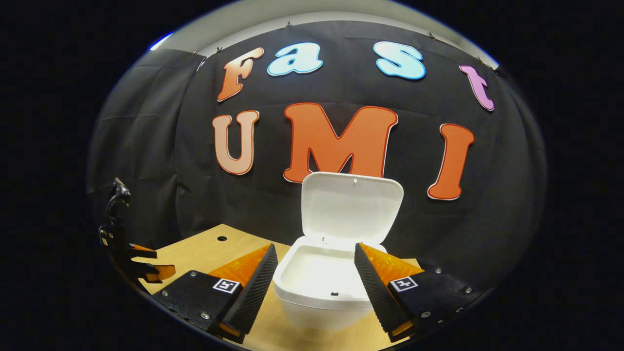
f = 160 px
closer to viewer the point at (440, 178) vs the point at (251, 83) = point at (440, 178)
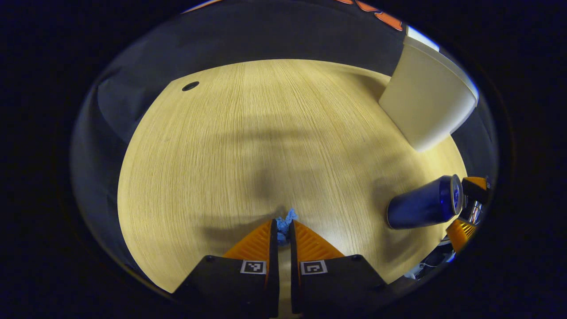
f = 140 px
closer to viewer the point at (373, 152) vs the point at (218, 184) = point at (218, 184)
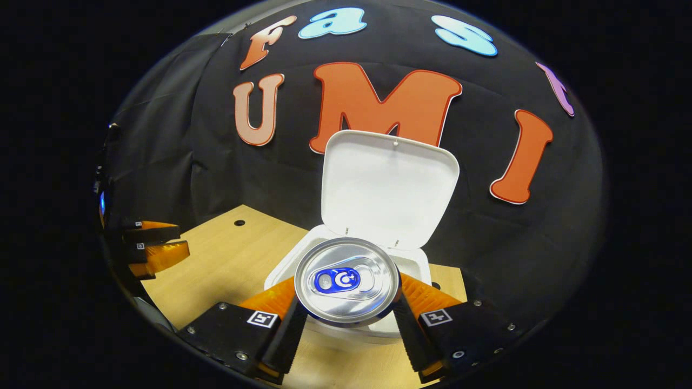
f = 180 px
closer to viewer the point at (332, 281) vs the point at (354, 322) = point at (354, 322)
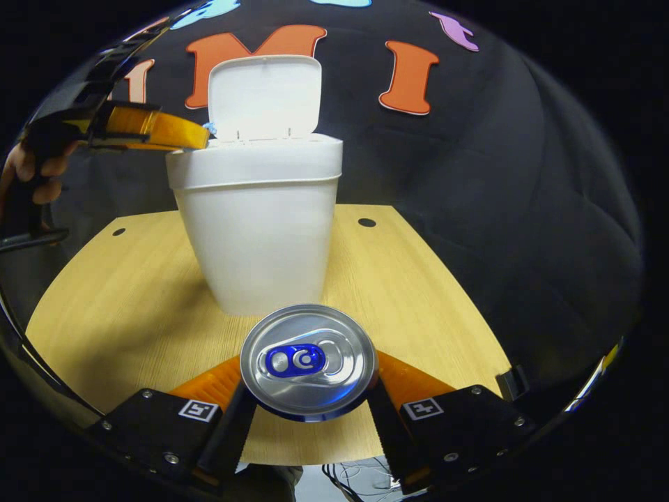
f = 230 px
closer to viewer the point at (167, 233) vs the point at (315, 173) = point at (315, 173)
